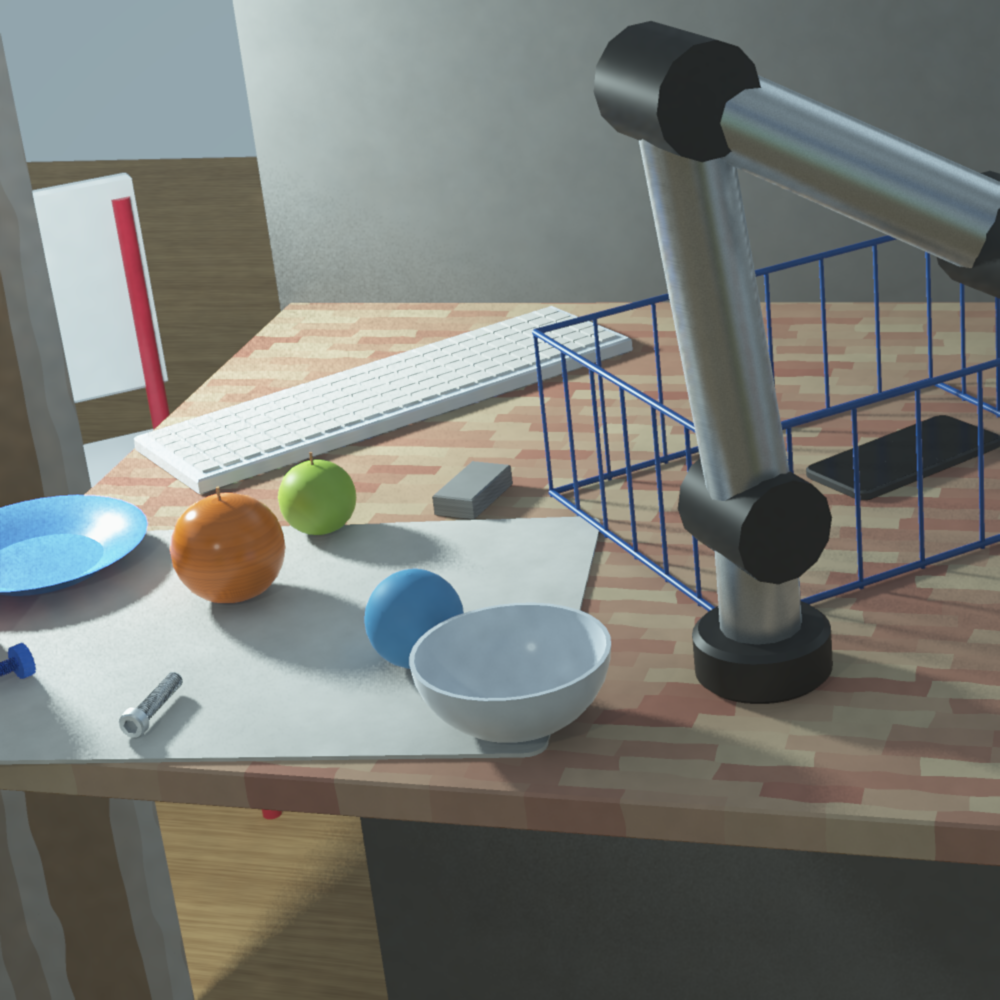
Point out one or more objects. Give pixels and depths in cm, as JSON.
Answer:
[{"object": "keyboard", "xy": [369, 400], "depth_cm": 187.1}, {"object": "phone", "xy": [899, 457], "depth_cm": 166.6}]

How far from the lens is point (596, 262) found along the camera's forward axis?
2.073 metres

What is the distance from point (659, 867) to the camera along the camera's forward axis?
235.3cm

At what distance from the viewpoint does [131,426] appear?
4.528 meters

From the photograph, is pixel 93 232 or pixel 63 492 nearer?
pixel 63 492

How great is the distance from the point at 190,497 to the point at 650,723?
21.69 inches

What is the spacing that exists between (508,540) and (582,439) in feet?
0.646

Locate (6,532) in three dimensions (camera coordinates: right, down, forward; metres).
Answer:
(-0.389, 0.026, 1.704)

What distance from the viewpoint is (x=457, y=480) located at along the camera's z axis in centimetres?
169.1

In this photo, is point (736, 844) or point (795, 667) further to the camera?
point (795, 667)

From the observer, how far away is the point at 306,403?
1.882 meters

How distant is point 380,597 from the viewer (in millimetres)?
1422

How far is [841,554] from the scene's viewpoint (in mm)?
1544

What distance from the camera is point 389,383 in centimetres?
190.8

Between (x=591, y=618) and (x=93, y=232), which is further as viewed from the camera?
(x=93, y=232)

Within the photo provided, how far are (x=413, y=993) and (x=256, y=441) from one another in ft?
3.149

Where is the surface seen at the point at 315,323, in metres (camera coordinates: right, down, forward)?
(-0.181, -0.173, 2.122)

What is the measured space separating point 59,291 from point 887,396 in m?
1.889
